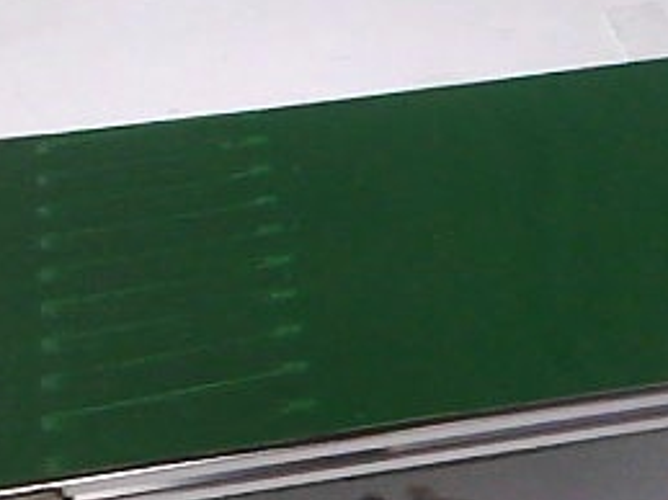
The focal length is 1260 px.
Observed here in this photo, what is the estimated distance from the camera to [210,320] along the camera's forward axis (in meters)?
0.399

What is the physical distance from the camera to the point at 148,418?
37.3 centimetres

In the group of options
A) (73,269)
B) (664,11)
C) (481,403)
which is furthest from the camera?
(664,11)

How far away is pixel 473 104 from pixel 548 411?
0.138 metres

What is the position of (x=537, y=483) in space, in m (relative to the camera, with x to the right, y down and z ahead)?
(0.071, 0.081, 0.434)

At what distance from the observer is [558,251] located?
414mm

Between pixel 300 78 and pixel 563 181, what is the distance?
18.6 centimetres

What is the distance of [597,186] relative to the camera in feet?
1.423

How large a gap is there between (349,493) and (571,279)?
10.7 cm

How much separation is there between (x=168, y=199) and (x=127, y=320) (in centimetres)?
5.4

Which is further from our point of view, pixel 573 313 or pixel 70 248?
pixel 70 248

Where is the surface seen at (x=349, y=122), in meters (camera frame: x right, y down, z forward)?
(0.006, -0.046, 0.460)

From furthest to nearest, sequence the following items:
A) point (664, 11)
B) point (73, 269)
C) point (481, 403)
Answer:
point (664, 11) > point (73, 269) > point (481, 403)

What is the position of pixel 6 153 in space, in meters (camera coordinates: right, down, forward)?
(-0.115, -0.034, 0.453)

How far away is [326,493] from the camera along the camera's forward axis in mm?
432

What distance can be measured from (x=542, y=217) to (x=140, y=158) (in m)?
0.142

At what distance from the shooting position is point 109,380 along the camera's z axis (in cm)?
38.4

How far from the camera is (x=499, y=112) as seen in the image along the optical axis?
18.15 inches

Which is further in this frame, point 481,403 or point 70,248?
point 70,248

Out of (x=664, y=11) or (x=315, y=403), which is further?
(x=664, y=11)

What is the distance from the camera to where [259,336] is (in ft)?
1.293

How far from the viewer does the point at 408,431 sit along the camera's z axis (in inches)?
14.50

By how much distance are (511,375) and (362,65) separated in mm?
248
